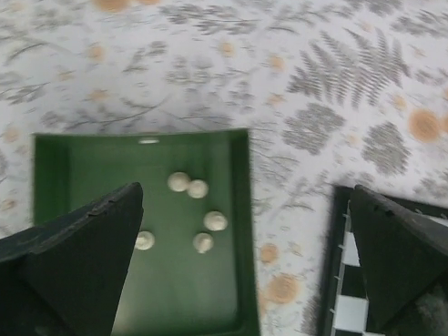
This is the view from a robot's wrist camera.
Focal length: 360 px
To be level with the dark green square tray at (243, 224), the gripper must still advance 9.1 centimeters.
